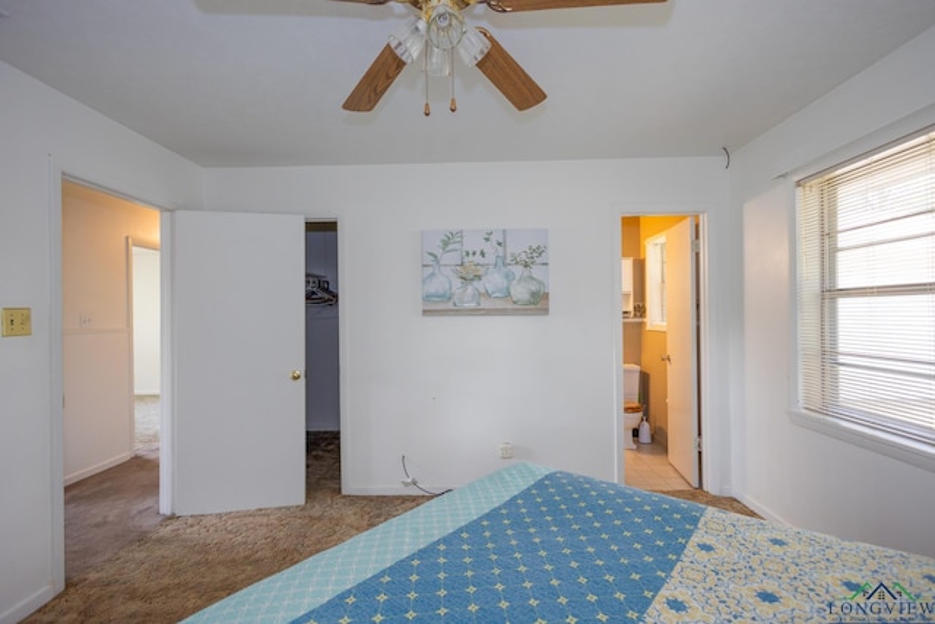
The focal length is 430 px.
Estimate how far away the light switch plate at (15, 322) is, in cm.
191.3
